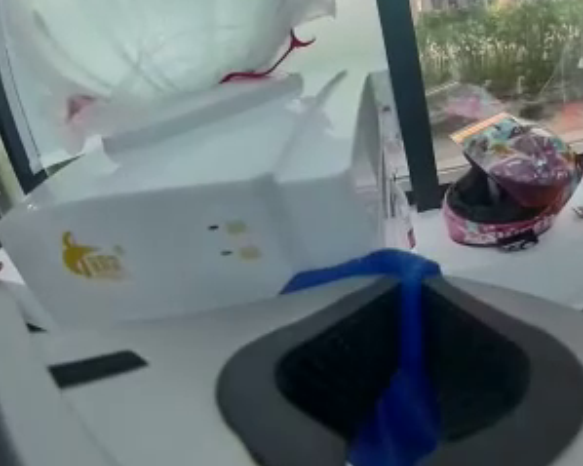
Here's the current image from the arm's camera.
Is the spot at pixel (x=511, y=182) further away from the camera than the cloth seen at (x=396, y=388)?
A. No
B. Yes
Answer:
B
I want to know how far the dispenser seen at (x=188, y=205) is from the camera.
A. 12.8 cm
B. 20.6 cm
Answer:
A
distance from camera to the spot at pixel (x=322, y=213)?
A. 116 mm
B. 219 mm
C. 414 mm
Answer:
A
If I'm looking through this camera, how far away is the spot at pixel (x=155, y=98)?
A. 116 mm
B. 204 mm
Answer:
B
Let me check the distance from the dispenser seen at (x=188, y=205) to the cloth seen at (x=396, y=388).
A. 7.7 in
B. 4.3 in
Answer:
B
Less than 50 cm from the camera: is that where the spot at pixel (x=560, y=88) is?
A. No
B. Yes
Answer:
A
